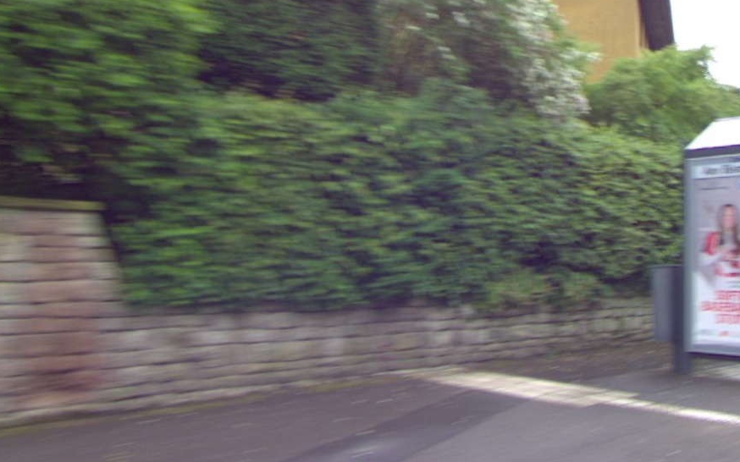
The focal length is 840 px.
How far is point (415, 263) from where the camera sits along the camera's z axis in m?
8.67

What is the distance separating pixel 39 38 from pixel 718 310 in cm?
696

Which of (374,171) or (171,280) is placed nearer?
(171,280)

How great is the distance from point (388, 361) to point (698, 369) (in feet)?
11.4

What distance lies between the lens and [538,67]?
413 inches

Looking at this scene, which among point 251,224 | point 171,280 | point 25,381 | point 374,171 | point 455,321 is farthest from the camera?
point 455,321

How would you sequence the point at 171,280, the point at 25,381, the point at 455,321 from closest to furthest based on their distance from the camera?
the point at 25,381 → the point at 171,280 → the point at 455,321

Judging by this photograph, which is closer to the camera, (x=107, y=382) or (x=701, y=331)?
(x=107, y=382)

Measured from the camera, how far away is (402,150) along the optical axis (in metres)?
8.60

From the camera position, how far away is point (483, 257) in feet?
31.5

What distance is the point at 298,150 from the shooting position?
7996mm

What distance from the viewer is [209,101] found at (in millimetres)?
7506

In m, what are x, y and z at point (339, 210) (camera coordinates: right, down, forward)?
(-0.29, -0.19, 8.20)

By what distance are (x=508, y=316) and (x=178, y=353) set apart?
14.2 ft

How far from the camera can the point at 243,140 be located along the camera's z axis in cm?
764

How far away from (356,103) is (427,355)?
2771 millimetres

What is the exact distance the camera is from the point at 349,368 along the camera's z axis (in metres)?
8.49

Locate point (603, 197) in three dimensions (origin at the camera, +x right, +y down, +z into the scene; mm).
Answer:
(3034, -411, 10834)

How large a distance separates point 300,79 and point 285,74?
0.16m

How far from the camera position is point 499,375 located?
28.6 feet

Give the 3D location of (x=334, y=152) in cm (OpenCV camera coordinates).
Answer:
(-34, -74, 826)

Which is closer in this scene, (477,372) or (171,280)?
(171,280)

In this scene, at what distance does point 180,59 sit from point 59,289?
274 centimetres
